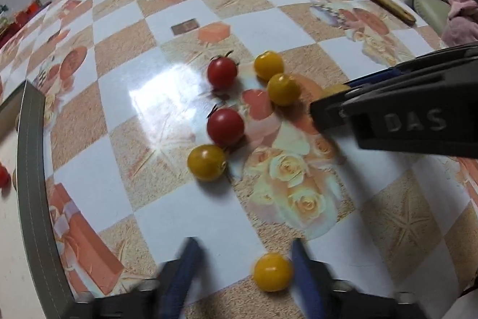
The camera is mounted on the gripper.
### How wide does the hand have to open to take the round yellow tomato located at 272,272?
2.1 cm

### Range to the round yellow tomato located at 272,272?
10.6 cm

